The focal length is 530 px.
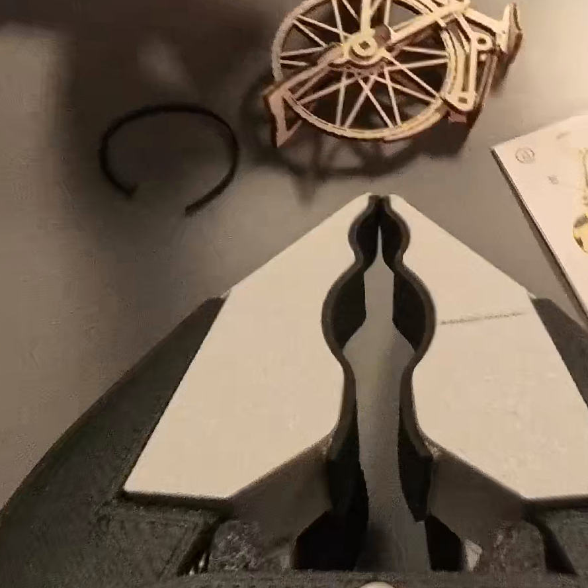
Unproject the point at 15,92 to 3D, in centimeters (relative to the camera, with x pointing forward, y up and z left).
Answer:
(22.4, 8.0, 10.6)

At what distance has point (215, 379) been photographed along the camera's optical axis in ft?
0.28

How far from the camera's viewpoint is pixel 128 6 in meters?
0.23

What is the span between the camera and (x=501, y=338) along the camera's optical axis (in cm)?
8.4

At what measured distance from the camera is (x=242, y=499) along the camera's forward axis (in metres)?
0.07

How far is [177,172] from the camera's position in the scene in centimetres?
19.8

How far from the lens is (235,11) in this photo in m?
0.22

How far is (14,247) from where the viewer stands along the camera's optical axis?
20.0 cm

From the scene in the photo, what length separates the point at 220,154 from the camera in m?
0.20

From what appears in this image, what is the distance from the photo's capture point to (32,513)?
0.234ft
